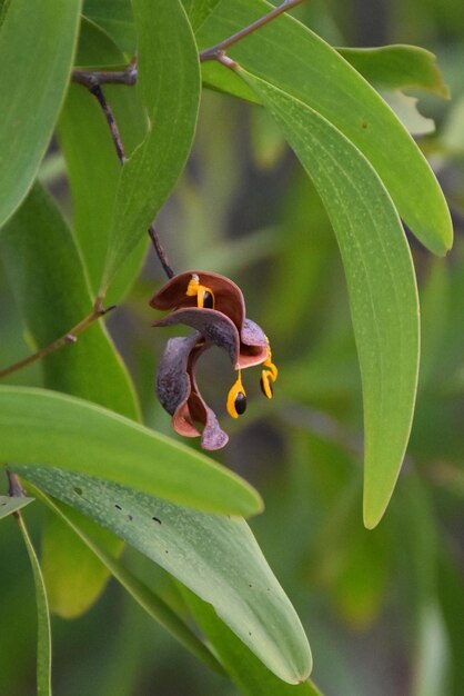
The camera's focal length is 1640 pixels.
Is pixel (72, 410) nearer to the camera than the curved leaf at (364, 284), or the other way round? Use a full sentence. When the curved leaf at (364, 284) and pixel (72, 410) are compared by distance to the camera, the closer is pixel (72, 410).
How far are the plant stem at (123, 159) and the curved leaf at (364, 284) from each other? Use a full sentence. As the crow flies, the plant stem at (123, 159) to the curved leaf at (364, 284) is 5.4 centimetres.
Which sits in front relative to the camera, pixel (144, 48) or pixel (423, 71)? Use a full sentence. Comparing pixel (144, 48) and pixel (423, 71), the smaller distance from the camera belongs to pixel (144, 48).
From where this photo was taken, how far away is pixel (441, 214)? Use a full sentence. The picture puts pixel (441, 214) at a depth of 33.8 centimetres.
